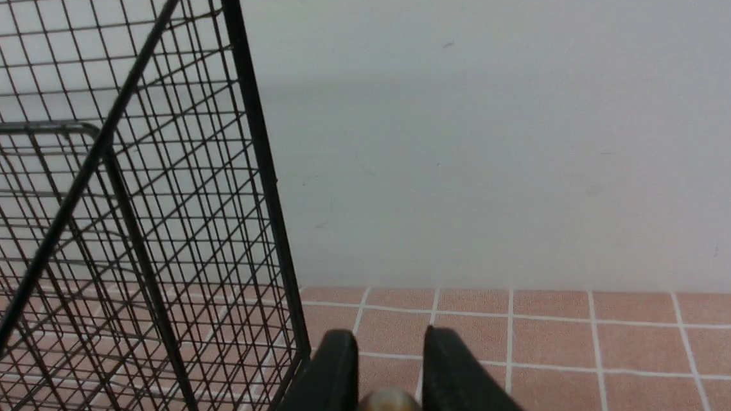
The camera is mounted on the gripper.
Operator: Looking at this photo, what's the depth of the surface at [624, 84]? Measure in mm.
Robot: Around 434 millimetres.
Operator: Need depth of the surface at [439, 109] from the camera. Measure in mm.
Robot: Around 469 millimetres.
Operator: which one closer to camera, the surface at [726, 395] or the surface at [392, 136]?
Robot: The surface at [726, 395].
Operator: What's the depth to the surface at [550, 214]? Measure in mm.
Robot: Around 495 millimetres.
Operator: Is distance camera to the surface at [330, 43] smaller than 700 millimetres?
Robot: Yes.
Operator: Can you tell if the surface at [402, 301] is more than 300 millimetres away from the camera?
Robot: Yes.
